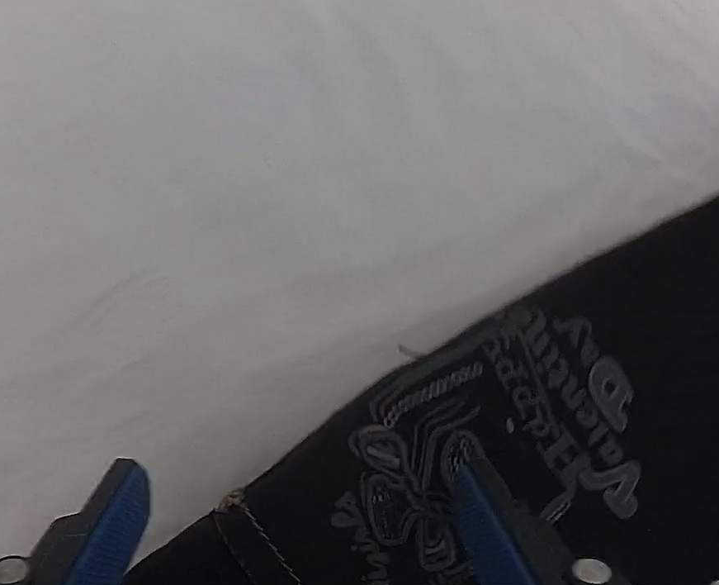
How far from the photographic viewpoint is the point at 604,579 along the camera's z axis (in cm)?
7.0

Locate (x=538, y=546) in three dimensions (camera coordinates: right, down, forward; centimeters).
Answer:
(3.4, 4.6, 8.2)

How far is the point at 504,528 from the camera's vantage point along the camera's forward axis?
89 millimetres

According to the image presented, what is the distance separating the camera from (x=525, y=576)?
75mm

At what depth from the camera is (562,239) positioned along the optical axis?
8.46 inches

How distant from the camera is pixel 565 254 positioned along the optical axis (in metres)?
0.214

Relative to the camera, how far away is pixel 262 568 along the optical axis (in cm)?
15.2

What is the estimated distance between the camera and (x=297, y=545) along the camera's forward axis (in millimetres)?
154

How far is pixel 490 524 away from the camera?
9.3 cm

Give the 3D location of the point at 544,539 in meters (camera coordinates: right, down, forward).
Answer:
(0.036, 0.045, 0.084)

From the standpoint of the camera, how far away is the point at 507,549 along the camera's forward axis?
84 mm
